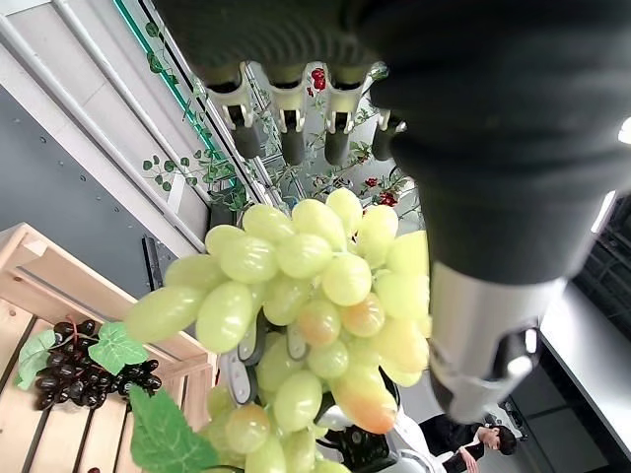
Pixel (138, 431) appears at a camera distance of 19.5 centimeters.
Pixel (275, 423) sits 16.5 centimeters from the camera.
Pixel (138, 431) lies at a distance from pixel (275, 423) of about 9.8 centimeters.
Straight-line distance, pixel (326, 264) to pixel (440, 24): 10.8 centimeters.
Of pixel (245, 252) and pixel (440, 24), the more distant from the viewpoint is pixel (245, 252).
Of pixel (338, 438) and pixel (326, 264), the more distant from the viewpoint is pixel (338, 438).
